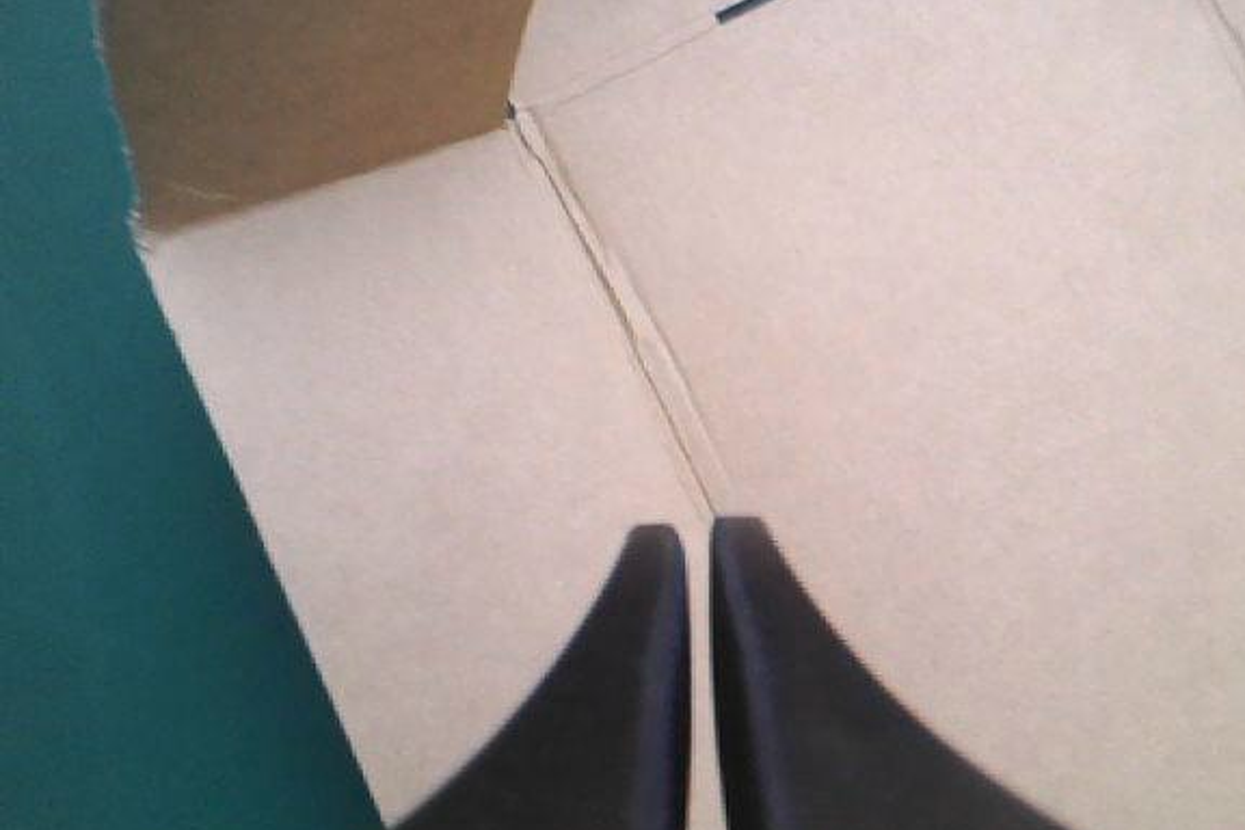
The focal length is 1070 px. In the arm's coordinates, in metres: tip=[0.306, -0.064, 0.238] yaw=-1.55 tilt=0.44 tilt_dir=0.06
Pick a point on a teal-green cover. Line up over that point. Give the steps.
Teal-green cover: pixel (176, 753)
Going straight down, the gripper lands at: (701, 484)
Error right in the picture ≈ -0.139 m
Error up in the picture ≈ -0.066 m
Picture right, in the arm's axes = (cos(yaw), sin(yaw)) = (cos(-1.55), sin(-1.55)) = (0.021, -1.000)
Picture up, in the arm's axes = (-sin(yaw), cos(yaw)) = (1.000, 0.021)
Move = error right × picture right + error up × picture up = -0.139 × (0.021, -1.000) + (-0.066) × (1.000, 0.021) = (-0.069, 0.138) m
New position = tip + move = (0.306, -0.064) + (-0.069, 0.138) = (0.237, 0.074) m
Distance to move = √((-0.069)² + 0.138²) = 0.154 m
Lined up to begin with (within 0.02 m)? 0.154 ≥ 0.02, so no
